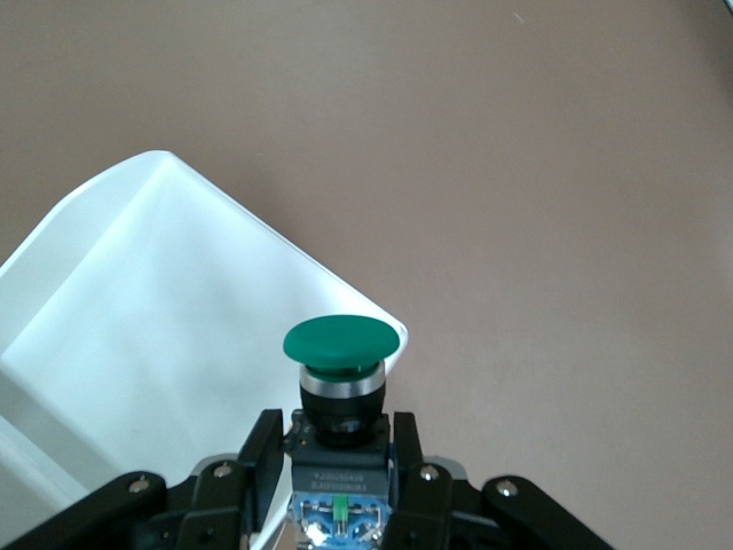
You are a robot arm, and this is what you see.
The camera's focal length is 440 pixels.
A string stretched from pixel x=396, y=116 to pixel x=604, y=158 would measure 0.209 meters.
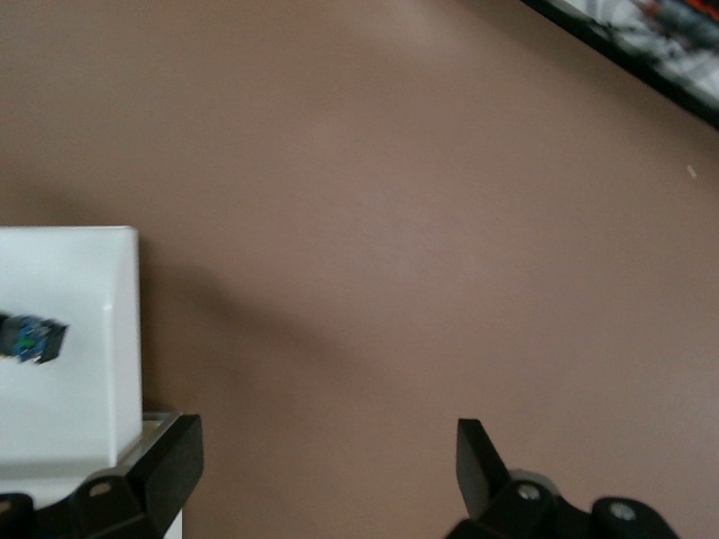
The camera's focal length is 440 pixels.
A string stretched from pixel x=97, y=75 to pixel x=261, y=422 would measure 0.427 meters.
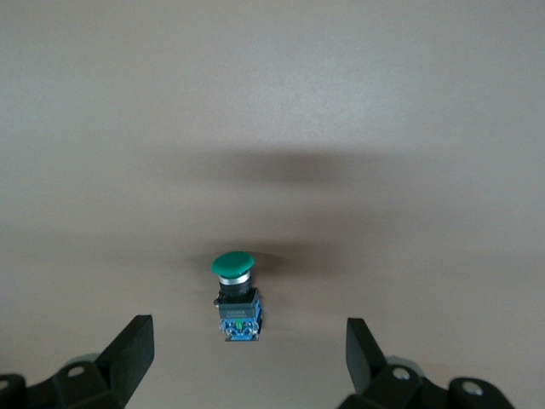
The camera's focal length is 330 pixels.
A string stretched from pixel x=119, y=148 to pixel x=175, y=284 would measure 0.141 meters.
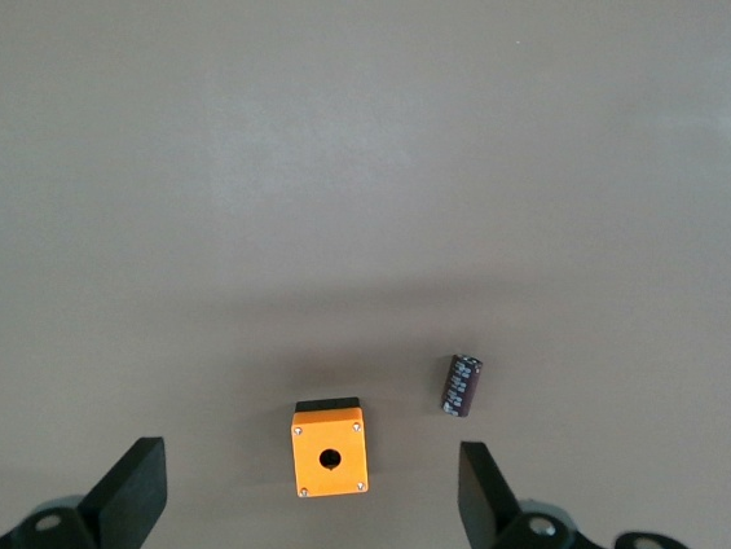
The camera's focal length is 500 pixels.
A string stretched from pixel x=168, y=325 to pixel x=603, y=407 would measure 0.500 meters.
